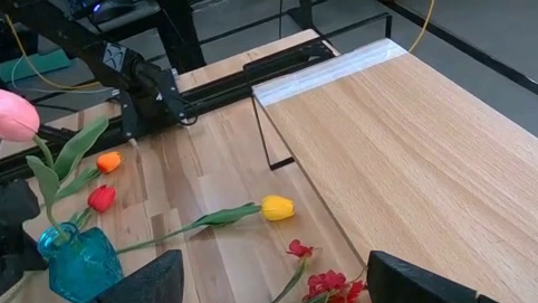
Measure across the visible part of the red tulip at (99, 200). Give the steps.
Real size ≈ 4.6 cm
Edges: (92, 208), (112, 188)
Size in the image = √((112 - 92)² + (208 - 188)²) = 28 px
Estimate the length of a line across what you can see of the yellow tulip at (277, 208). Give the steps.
Real size ≈ 4.2 cm
Edges: (262, 208), (294, 208)
Size in the image = 294 - 262 = 32 px
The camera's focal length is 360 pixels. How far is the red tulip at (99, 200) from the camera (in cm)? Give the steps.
Depth = focal length × real size / size in the image = 360 × 4.6 / 28 = 59.1 cm
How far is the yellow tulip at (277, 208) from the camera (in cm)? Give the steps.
Depth = focal length × real size / size in the image = 360 × 4.2 / 32 = 47.2 cm
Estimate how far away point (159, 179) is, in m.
0.626
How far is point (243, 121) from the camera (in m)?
0.683
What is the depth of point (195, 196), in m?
0.579
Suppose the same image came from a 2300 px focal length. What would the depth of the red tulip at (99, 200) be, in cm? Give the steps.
Depth = focal length × real size / size in the image = 2300 × 4.6 / 28 = 377.9 cm
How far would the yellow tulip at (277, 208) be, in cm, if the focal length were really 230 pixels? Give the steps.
Depth = focal length × real size / size in the image = 230 × 4.2 / 32 = 30.2 cm
